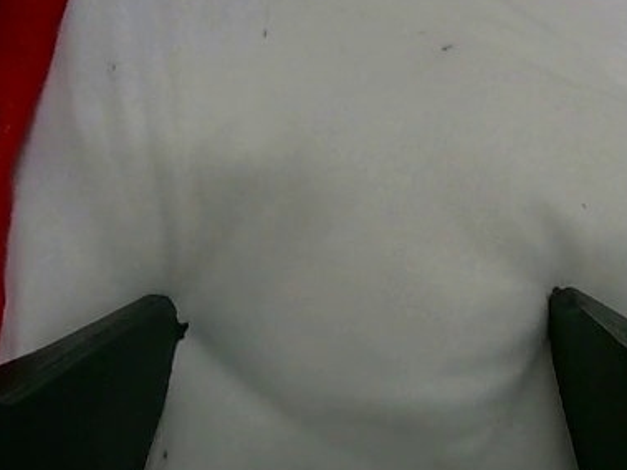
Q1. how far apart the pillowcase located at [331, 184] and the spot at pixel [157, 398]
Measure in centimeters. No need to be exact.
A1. 6 cm.

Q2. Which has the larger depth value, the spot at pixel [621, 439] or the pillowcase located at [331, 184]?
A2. The pillowcase located at [331, 184].

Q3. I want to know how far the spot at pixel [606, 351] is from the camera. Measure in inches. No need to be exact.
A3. 4 in.

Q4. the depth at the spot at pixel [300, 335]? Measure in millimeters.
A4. 149 mm.

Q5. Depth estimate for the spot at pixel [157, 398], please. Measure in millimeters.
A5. 143 mm.

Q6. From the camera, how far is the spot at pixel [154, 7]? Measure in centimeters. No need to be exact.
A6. 16 cm.

